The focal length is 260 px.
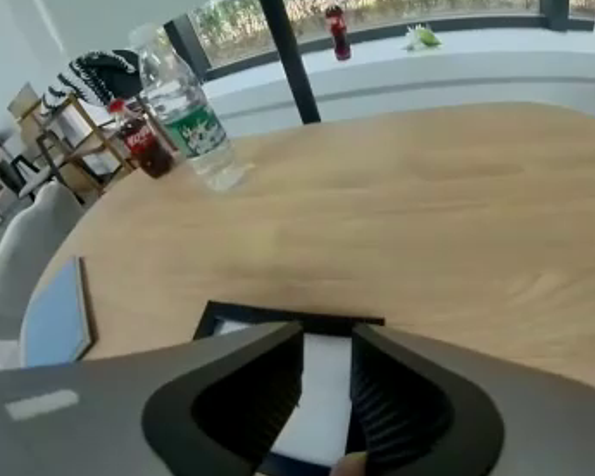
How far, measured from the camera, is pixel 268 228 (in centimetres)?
27.8

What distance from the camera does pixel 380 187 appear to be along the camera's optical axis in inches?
10.23

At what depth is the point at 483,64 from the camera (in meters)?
0.573

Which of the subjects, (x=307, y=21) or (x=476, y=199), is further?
(x=307, y=21)

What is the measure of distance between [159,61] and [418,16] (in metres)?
1.087

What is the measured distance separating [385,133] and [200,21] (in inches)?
51.63

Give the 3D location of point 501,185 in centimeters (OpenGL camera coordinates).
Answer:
(19.8, 4.6, -20.5)

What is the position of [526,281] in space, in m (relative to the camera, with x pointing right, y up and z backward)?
(0.168, -0.039, -0.152)

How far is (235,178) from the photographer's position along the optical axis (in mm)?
343

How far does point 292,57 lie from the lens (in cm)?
49.0

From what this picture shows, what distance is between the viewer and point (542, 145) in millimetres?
207

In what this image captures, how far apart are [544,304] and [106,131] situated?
1437 millimetres

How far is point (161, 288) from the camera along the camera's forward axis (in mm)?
275

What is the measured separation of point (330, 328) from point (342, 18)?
918 millimetres

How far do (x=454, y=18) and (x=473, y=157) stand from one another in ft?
3.129

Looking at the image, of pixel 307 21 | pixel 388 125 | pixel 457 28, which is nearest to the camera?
pixel 388 125

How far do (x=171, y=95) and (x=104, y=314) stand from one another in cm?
26.6

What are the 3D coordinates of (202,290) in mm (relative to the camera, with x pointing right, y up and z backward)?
(-94, -53, -255)

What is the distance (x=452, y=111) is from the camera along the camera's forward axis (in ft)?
0.971

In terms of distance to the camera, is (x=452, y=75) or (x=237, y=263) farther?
(x=452, y=75)

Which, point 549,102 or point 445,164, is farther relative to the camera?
point 549,102

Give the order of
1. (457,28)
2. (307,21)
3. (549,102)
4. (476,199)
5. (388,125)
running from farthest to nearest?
(307,21)
(457,28)
(549,102)
(388,125)
(476,199)

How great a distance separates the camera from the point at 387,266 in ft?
0.675
